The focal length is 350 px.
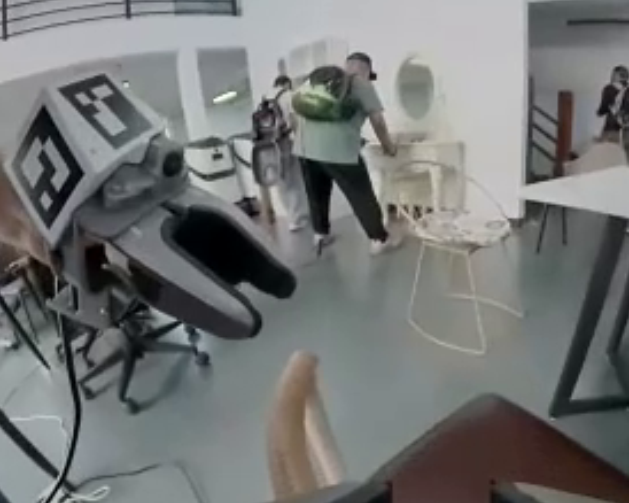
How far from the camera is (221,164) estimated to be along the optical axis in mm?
4277

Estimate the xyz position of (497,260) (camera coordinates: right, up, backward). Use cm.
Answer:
(115.6, -3.3, -201.6)

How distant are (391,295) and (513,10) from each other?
2.334 meters

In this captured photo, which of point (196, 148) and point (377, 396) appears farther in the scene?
point (196, 148)

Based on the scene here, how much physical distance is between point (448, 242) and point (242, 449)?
1054 mm

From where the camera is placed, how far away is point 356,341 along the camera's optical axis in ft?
5.034

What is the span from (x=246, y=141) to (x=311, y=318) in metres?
3.169

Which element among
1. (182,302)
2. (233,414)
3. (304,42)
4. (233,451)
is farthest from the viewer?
(304,42)

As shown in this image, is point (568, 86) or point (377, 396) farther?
point (568, 86)

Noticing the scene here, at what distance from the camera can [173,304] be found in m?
0.207

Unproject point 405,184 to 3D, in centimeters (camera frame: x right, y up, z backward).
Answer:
(80.0, 62.7, -312.0)

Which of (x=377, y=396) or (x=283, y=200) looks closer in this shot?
(x=377, y=396)

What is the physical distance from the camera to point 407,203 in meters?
3.249

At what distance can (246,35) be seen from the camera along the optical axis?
4712 mm

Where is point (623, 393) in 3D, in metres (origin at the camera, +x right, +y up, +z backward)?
(0.972, -0.446, -0.749)

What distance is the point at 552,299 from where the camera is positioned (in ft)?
4.772

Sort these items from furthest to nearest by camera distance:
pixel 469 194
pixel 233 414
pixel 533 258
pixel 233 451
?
pixel 469 194 → pixel 533 258 → pixel 233 414 → pixel 233 451

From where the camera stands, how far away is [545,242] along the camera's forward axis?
213.2 cm

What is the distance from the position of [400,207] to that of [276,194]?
1290mm

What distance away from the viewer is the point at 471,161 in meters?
2.790

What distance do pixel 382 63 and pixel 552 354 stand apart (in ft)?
10.114

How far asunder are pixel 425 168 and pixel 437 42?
1.124 m

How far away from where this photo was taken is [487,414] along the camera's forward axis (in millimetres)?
513
